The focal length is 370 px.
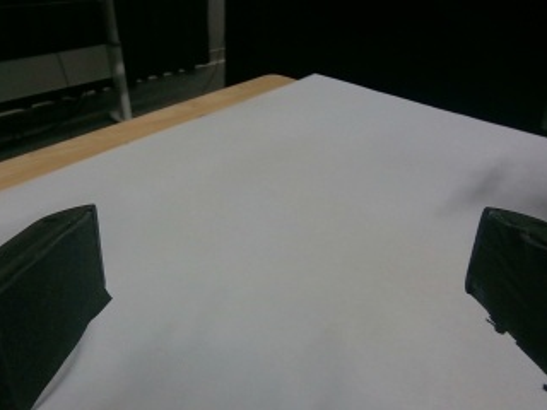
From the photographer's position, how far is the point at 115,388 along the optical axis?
20.3 cm

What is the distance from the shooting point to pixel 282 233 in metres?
0.32

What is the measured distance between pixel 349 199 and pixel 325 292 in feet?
0.41

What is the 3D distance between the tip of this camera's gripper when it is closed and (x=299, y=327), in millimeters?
154

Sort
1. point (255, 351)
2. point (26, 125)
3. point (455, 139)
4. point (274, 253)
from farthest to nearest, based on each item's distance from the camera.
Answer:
point (26, 125) > point (455, 139) > point (274, 253) > point (255, 351)

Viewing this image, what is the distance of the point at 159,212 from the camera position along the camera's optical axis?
330 millimetres

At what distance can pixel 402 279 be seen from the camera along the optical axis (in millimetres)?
290

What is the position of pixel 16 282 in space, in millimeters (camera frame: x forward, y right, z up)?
(57, -42, -13)

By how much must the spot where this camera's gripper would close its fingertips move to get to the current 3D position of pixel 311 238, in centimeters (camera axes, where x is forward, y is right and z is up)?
(20.6, 3.0, -2.1)

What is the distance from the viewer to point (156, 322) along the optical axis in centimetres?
24.0

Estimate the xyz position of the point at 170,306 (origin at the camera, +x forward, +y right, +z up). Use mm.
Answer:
(250, -71, -70)

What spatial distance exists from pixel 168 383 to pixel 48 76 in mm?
1536

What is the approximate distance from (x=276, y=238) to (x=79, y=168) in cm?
22.3

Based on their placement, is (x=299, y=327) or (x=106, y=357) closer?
(x=106, y=357)

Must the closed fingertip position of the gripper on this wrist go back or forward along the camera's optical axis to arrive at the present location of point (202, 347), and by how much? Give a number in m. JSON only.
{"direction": "forward", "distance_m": 0.115}

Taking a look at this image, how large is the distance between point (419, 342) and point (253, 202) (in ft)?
0.60

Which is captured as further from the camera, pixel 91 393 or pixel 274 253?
pixel 274 253

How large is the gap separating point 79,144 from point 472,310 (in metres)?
0.45

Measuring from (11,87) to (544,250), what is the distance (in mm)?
1665

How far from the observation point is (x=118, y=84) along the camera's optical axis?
1.52 metres

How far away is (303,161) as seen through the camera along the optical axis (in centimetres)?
42.2

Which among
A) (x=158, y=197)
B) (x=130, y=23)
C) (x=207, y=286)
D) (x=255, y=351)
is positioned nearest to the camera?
(x=255, y=351)

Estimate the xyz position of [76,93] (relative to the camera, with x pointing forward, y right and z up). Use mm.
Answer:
(1476, -815, 463)

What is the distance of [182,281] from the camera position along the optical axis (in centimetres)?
26.9

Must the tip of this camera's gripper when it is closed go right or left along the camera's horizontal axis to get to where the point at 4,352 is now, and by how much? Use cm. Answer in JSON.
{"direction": "left", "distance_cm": 4.4}

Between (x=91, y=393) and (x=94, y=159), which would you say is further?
(x=94, y=159)

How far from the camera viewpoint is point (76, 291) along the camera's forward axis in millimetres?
73
